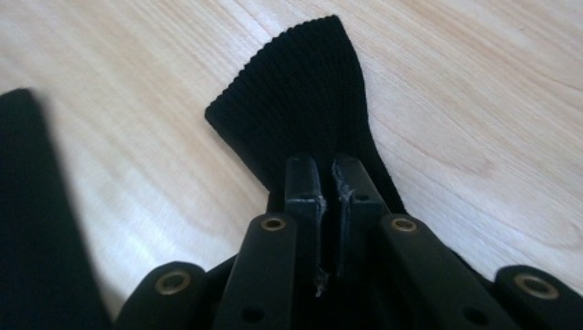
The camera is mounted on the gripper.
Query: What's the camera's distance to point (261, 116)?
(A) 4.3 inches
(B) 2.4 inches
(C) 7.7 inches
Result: A
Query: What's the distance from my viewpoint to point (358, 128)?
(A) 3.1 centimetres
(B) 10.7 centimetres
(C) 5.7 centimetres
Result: B
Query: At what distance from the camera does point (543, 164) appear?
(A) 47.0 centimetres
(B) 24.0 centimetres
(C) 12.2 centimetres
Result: C
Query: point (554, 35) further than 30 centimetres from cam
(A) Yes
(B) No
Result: B
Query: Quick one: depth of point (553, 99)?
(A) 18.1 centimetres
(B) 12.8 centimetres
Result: B
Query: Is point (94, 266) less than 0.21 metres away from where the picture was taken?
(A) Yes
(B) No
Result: A
